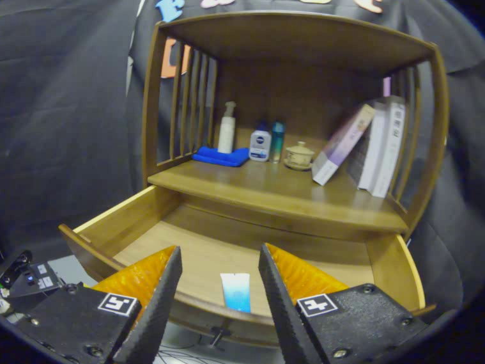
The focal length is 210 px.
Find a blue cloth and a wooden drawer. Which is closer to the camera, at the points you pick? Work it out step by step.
Blue cloth: at (207, 155), depth ≈ 57.2 cm
Wooden drawer: at (161, 219), depth ≈ 44.4 cm
Compare the depths: 44.4 < 57.2
Answer: wooden drawer
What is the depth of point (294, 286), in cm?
8.7
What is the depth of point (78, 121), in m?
0.884
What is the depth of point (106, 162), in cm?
108.4
